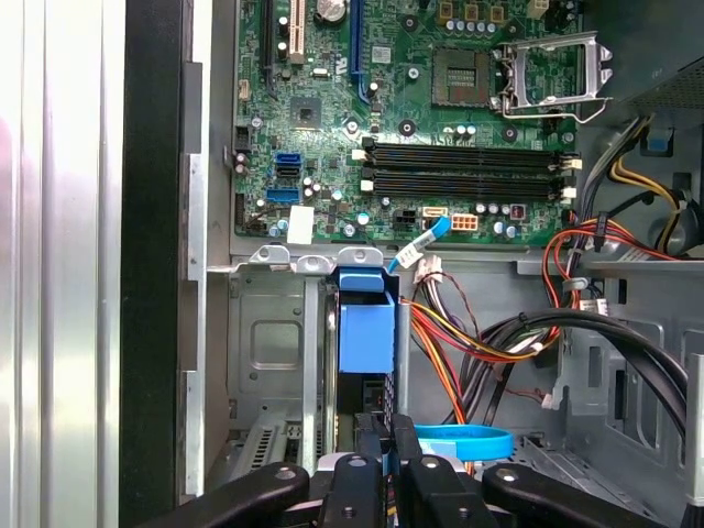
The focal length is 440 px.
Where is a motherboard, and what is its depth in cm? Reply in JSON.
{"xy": [370, 123], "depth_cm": 30.8}
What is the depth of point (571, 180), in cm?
29.7
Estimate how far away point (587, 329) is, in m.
0.277
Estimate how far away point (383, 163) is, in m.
0.300
